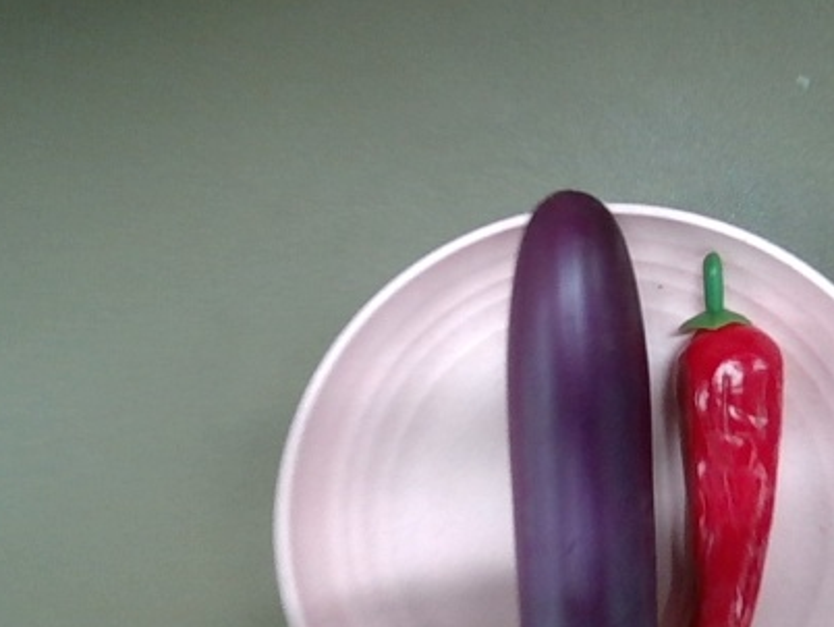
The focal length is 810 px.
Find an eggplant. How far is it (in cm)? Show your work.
Location: (579, 389)
Opposite edges: (518, 553), (655, 548)
Size in pixels = sqrt((655 - 518)**2 + (553 - 548)**2) = 137 px
Actual size ~ 3.4 cm
Distance from the camera = focal length * actual size / size in pixels = 810 * 3.4 / 137 = 20.1 cm
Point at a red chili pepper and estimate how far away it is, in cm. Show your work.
Location: (733, 378)
Opposite edges: (687, 502), (771, 506)
Size in pixels = sqrt((771 - 687)**2 + (506 - 502)**2) = 84 px
Actual size ~ 2.3 cm
Distance from the camera = focal length * actual size / size in pixels = 810 * 2.3 / 84 = 22.2 cm
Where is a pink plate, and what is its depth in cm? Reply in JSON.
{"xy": [391, 513], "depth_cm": 26.2}
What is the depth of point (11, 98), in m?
0.272
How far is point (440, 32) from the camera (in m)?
0.253
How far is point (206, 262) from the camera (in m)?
0.269
